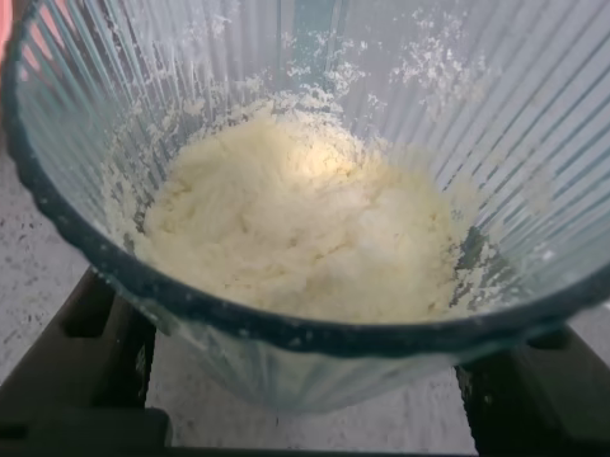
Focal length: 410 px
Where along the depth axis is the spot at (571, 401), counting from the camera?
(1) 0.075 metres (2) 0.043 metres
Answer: 1
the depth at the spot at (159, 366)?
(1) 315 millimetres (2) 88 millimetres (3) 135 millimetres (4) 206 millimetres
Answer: 4
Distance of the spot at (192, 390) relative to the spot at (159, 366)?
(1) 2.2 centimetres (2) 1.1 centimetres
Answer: 1
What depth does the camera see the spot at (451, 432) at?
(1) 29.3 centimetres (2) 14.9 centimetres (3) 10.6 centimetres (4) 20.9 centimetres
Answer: 1
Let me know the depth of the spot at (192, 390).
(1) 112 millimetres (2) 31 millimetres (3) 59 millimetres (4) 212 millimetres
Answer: 4
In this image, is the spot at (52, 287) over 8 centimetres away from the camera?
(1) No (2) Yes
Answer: 2
